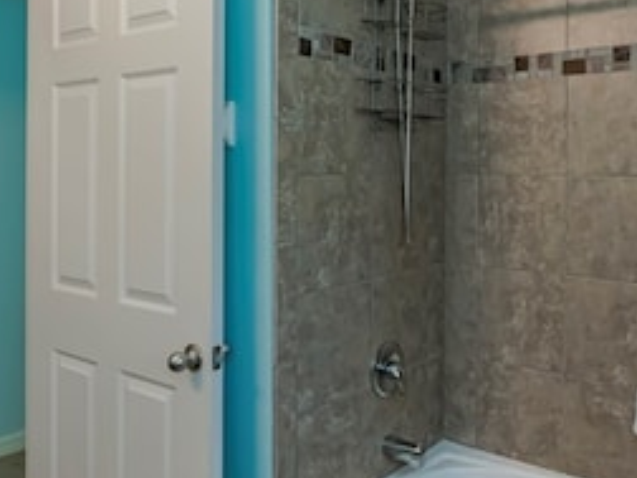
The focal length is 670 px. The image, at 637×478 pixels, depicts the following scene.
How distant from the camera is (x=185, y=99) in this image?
159cm

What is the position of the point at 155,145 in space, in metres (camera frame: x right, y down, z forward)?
(-0.39, -0.24, 1.68)

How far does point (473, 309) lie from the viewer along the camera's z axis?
214 cm

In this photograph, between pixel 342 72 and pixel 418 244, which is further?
pixel 418 244

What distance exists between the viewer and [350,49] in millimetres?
1774

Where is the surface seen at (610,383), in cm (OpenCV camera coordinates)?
(85, 41, 187)

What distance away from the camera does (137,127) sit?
5.66 ft

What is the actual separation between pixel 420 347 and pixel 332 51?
3.18 feet

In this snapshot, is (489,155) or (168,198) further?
(489,155)

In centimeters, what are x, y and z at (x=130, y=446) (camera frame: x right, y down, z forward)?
(-46, 51, 183)

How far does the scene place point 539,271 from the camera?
1973mm

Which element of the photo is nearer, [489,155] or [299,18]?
[299,18]

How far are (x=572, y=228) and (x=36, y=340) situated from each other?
1603 millimetres

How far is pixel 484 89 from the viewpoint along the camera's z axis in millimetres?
2031

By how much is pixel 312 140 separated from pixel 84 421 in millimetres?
993

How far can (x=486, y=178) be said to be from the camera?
6.76 ft

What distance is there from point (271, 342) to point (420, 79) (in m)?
0.92

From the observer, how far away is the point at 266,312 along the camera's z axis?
1665mm

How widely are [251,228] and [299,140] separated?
25 cm

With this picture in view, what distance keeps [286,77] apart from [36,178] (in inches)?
34.2

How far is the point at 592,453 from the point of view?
6.34 ft
